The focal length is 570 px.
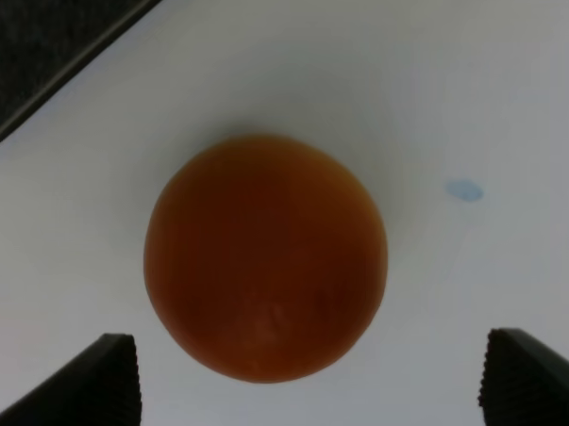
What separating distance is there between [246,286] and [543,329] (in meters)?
0.108

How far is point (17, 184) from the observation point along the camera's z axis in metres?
0.164

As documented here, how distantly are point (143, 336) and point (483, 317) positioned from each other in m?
0.105

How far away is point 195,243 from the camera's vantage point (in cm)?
12.7

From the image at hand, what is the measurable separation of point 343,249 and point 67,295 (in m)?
0.092

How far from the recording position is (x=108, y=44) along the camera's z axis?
150 mm

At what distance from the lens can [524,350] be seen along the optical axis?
0.106 m

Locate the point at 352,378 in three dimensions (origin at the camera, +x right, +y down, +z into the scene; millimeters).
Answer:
(21, 52, 182)

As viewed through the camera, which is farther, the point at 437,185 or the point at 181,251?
the point at 437,185

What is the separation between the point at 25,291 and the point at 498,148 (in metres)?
0.144

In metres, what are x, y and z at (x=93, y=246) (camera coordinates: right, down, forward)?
(-0.055, 0.010, 0.169)

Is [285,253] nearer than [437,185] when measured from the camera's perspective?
Yes

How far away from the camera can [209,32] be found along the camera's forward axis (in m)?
0.154

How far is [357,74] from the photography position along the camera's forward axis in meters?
0.158

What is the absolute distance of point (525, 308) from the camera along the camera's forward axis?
0.177m

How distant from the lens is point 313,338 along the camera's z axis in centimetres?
12.4

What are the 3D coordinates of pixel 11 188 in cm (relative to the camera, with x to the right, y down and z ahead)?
(-7.7, -0.7, 16.4)

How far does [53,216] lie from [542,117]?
142 millimetres

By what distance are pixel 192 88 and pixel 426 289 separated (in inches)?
3.60

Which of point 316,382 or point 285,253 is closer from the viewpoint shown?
point 285,253

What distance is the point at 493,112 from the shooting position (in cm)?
16.2
